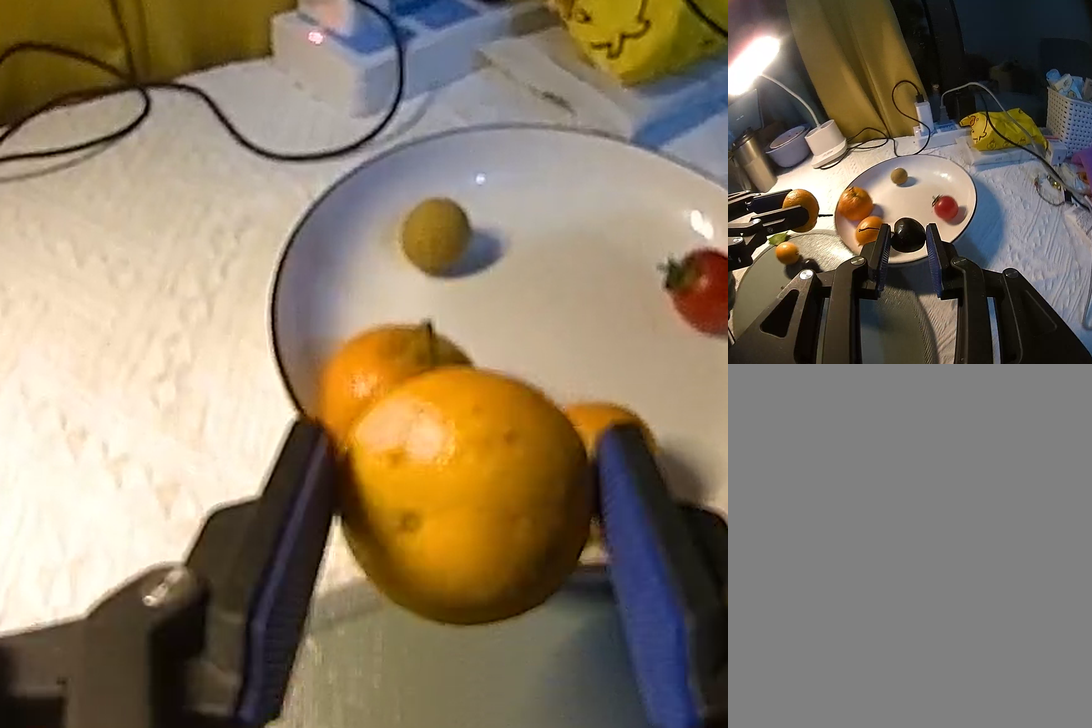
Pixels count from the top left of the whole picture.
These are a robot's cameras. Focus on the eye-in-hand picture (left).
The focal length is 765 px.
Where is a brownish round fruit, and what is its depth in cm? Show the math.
Pixel: (435, 234)
Edge pixels: (411, 265), (459, 205)
Size in the image = √((459 - 411)² + (265 - 205)²) = 77 px
Physical size ≈ 2.6 cm
Depth = focal length × physical size / size in the image = 765 × 2.6 / 77 = 25.8 cm
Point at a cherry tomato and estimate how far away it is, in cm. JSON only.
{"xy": [706, 287], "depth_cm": 24.1}
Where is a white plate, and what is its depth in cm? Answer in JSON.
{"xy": [566, 222], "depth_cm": 28.6}
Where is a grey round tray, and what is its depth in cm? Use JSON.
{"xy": [367, 695], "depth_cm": 16.1}
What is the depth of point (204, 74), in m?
0.36
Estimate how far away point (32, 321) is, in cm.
23.7
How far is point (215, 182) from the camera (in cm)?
30.2
